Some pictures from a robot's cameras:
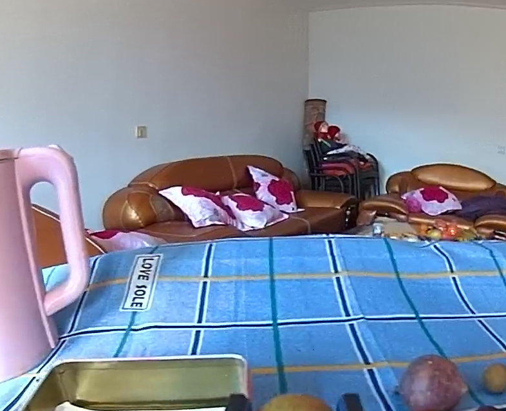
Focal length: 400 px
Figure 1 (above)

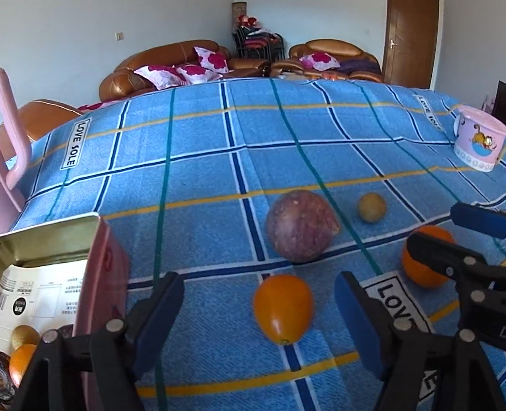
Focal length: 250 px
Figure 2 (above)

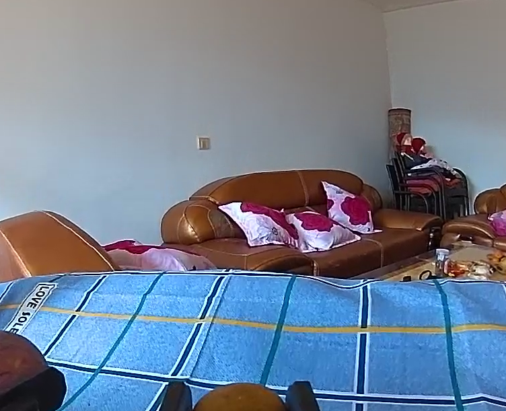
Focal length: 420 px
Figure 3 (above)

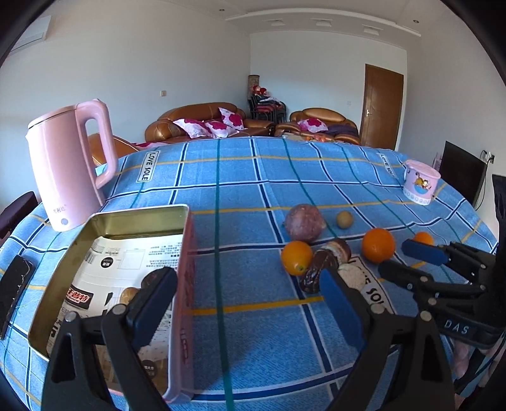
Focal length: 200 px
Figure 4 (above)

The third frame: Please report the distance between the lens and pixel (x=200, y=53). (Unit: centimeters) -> around 293 centimeters
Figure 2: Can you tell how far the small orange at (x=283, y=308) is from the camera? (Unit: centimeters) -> around 12 centimeters
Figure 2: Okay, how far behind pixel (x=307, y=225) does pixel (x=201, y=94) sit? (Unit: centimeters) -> around 19 centimeters
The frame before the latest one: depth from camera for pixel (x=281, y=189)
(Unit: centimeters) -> around 304 centimeters
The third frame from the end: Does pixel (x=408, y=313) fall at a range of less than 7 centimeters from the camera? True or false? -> false
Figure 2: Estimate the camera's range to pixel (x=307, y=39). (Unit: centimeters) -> around 332 centimeters
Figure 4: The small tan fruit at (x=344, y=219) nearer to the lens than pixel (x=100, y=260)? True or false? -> false
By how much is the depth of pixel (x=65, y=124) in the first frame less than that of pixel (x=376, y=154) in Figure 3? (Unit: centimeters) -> 196 centimeters
